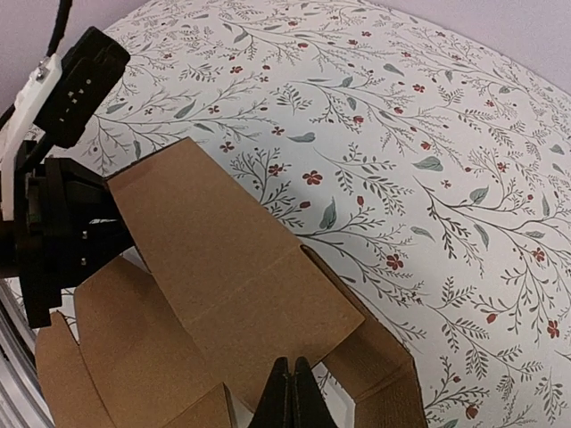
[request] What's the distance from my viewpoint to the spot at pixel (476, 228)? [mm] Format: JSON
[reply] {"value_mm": 248}
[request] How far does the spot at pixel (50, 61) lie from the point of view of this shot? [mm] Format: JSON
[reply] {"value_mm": 98}
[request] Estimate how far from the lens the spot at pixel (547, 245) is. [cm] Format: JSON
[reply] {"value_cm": 23.4}
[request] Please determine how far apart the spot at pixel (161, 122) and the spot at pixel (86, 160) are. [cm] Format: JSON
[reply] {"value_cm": 10.2}
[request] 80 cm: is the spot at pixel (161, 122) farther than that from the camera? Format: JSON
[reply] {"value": false}
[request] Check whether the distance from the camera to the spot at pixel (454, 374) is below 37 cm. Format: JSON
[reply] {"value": true}
